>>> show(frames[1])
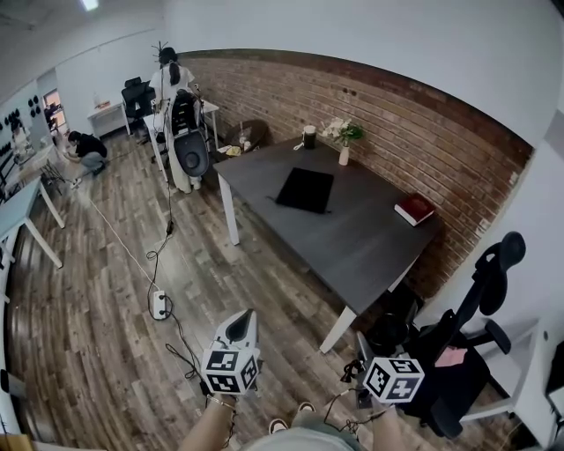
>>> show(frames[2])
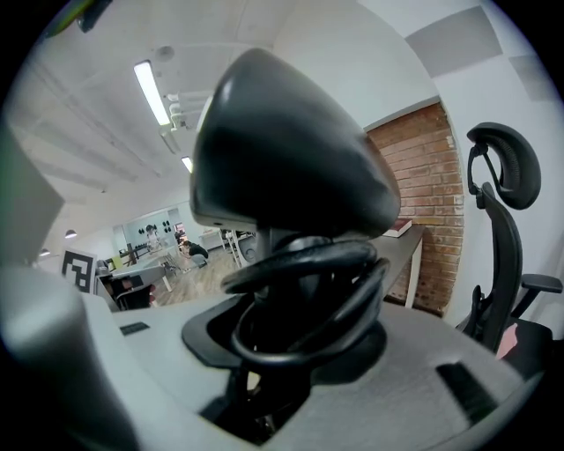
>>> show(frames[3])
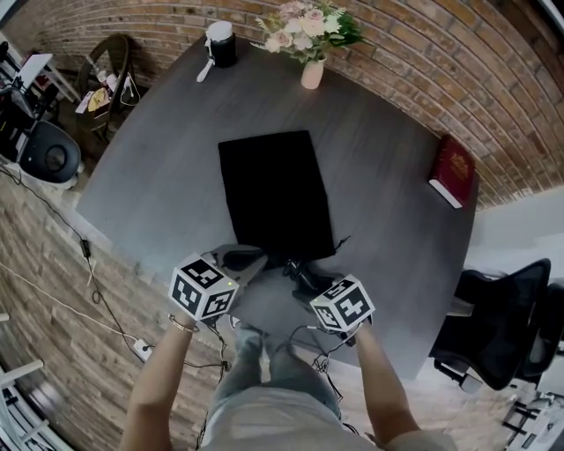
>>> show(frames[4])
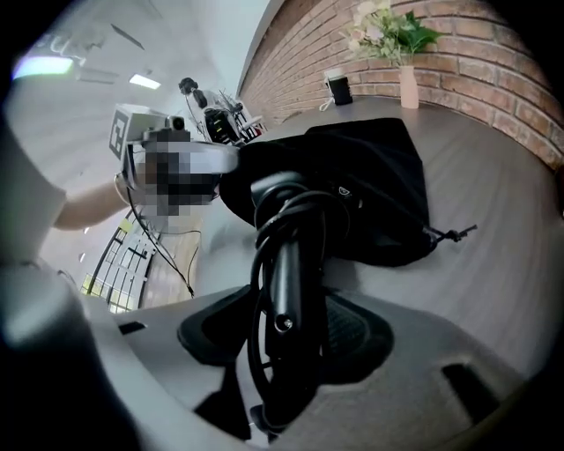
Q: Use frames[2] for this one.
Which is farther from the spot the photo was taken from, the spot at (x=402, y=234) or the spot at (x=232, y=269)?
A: the spot at (x=232, y=269)
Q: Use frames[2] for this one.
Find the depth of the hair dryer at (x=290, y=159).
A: 0.051 m
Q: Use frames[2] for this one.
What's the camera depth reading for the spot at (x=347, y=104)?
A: 0.671 m
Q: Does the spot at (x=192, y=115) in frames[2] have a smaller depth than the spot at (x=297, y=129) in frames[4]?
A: nope
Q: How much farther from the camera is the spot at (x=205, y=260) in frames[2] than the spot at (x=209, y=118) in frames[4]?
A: 2.429 m
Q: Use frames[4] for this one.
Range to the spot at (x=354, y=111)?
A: 0.332 m
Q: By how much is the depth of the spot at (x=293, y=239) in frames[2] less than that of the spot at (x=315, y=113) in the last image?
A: 0.406 m
